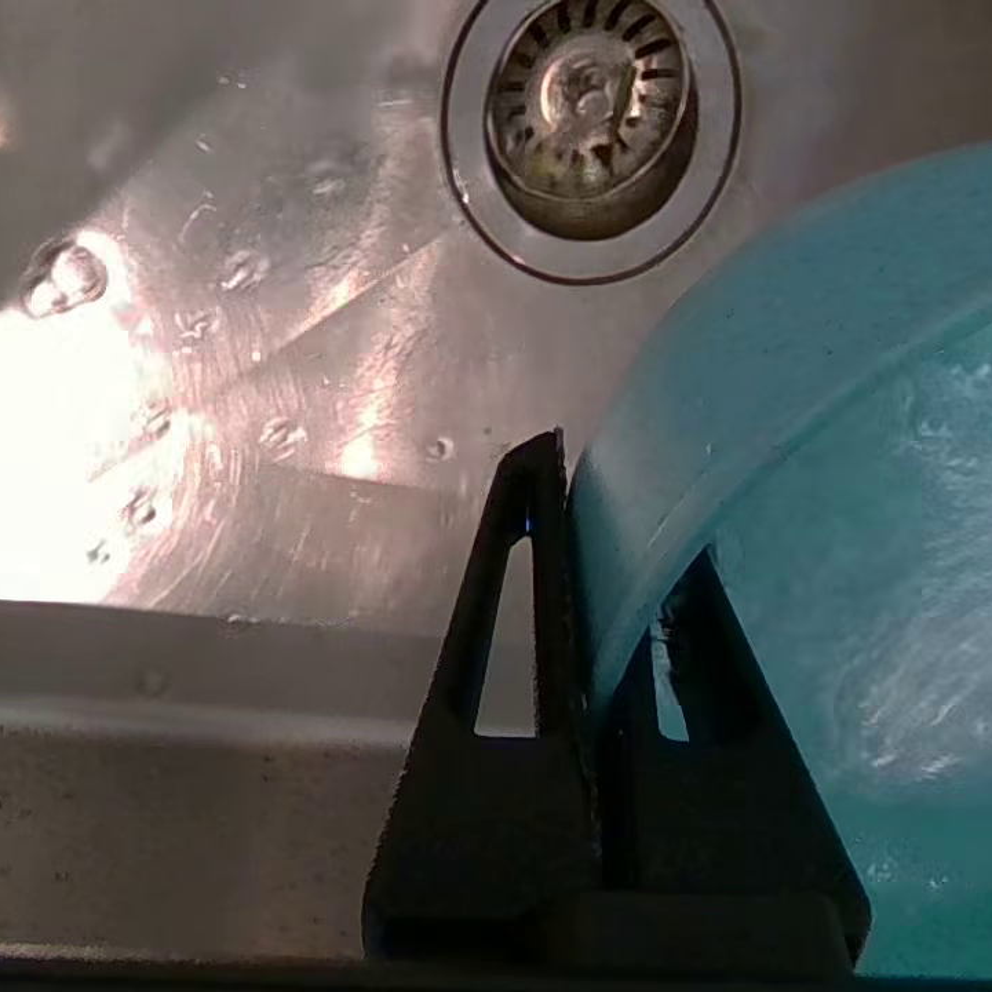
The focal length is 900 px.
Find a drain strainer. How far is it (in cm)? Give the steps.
Pixel: (587, 105)
Edge pixels: (488, 119), (692, 119)
Span in the image = 692 - 488 = 204 px
True span ≈ 7.6 cm
Distance from the camera = focal length * true span / span in the image = 900 * 7.6 / 204 = 33.5 cm
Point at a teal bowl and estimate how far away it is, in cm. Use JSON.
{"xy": [985, 418], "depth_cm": 13.5}
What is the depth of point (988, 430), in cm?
13.7
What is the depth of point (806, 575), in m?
0.149
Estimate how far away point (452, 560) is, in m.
0.360
